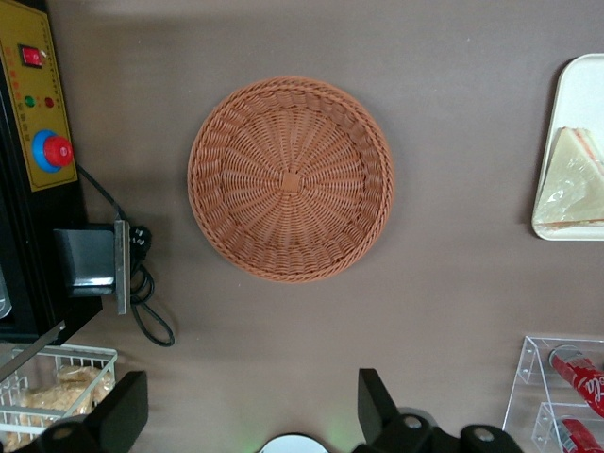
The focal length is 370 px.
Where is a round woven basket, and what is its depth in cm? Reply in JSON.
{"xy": [293, 175], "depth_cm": 54.7}
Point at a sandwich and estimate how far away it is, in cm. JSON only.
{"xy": [571, 198], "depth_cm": 51.3}
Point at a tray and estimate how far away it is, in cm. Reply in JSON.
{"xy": [579, 93], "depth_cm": 51.2}
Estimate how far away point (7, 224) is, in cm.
44.8
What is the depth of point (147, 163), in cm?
57.1
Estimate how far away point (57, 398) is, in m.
0.644
